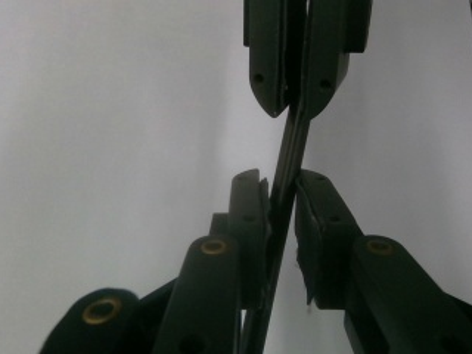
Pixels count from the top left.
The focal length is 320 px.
Estimate the real-world distance between the point at (138, 95) and the point at (37, 256).
10.3 centimetres
Estimate the camera's range to the point at (136, 198).
17.2 centimetres
camera to the point at (351, 292) distance pls
7.3 centimetres
Is the point at (369, 49) in excess of 8 centimetres from the lens? (yes/no)
yes
In this picture, how far from the camera is the point at (138, 95)?
19.3 centimetres
